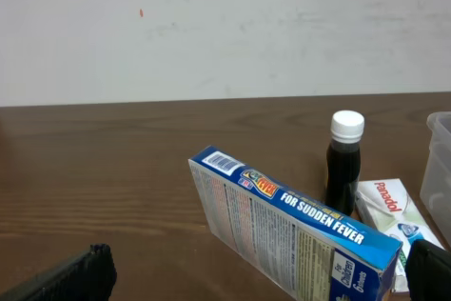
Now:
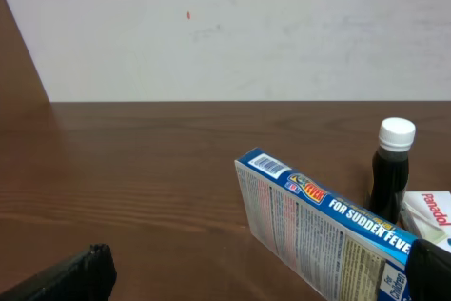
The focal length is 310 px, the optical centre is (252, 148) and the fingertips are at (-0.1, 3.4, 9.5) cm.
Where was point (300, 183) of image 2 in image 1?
[252, 178]
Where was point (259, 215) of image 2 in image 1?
[216, 213]
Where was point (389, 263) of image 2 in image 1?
[338, 251]
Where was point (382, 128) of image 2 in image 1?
[334, 121]
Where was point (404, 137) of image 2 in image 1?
[354, 129]
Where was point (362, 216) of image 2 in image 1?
[311, 208]
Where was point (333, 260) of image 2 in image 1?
[288, 253]
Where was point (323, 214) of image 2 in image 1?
[275, 208]
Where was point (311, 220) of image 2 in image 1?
[265, 214]
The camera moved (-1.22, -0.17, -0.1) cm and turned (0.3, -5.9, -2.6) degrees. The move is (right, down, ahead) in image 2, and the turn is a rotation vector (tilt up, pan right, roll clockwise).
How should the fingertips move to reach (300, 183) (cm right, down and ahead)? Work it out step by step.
In image 1: (252, 178)
Lens distortion: small
Without the rotation = (252, 178) rotated by (-0.3, 5.9, 2.6) degrees = (283, 180)
Disparity in x = 283 - 300 = -17 px
Pixels from centre = 283 - 252 = 31 px
Depth = (focal length × move right - pixels from centre × move ahead) / disparity = (310 × (-1.22) - 31 × (-0.1)) / (-17) = (-378.2 - (-3.1)) / (-17) = -375.1 / (-17) = 22.1 cm
Right of the camera = (x - centre x) × depth / focal length = (300 - 252) × 22.1 / 310 = 3.4 cm
Down from the camera = (y - centre y) × depth / focal length = (183 - 148) × 22.1 / 310 = 2.5 cm
From the fingertips = (right, down, depth) - fingertips = (3.4, 2.5, 22.1) - (-0.1, 3.4, 9.5) = (3.5, -0.9, 12.6) cm
Is that point where the fingertips would close? no
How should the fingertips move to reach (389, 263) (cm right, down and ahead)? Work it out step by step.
In image 1: (338, 251)
Lens distortion: small
Without the rotation = (338, 251) rotated by (-0.3, 5.9, 2.6) degrees = (369, 261)
Disparity in x = 369 - 389 = -20 px
Pixels from centre = 369 - 252 = 117 px
Depth = (focal length × move right - pixels from centre × move ahead) / disparity = (310 × (-1.22) - 117 × (-0.1)) / (-20) = (-378.2 - (-11.7)) / (-20) = -366.5 / (-20) = 18.3 cm
Right of the camera ≈ 8.2 cm
Down from the camera ≈ 6.9 cm
From the fingertips = (right, down, depth) - fingertips = (8.2, 6.9, 18.3) - (-0.1, 3.4, 9.5) = (8.3, 3.5, 8.8) cm
Is that point where the fingertips would close? no
